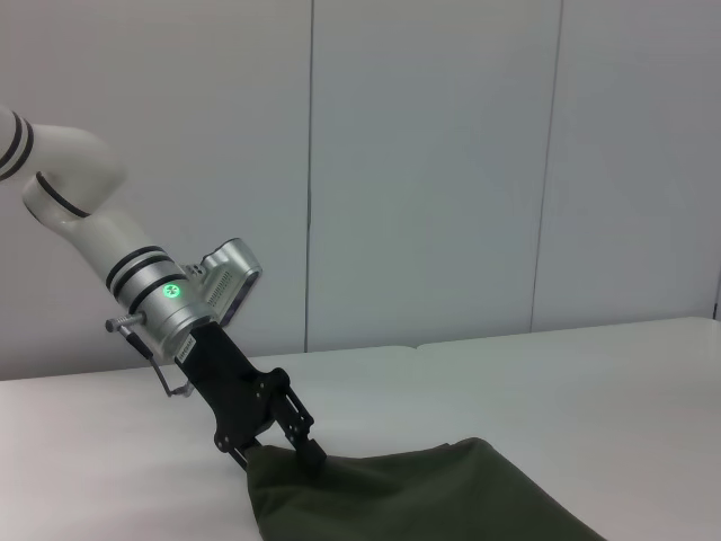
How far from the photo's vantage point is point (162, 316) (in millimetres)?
572

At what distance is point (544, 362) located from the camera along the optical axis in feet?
3.194

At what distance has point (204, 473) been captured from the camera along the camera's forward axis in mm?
618

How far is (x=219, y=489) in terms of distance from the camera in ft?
1.937

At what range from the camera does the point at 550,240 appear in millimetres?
1113

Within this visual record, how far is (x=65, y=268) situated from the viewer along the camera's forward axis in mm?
854

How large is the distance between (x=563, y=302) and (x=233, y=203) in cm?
58.4

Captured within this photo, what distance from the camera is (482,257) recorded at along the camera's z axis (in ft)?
3.520

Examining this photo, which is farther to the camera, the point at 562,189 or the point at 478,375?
the point at 562,189

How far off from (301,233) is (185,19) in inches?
12.06

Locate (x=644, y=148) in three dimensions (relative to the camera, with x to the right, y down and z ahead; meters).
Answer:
(0.459, -0.205, 1.135)

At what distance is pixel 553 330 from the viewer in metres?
1.159

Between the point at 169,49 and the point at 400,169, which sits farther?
the point at 400,169

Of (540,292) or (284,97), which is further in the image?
(540,292)

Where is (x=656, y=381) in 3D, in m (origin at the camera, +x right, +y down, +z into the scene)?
(0.381, 0.143, 0.905)

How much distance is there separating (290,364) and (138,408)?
22.2cm

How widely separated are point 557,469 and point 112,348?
1.881 feet

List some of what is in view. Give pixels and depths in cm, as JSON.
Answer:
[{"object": "shirt", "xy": [428, 497], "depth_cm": 58.3}]
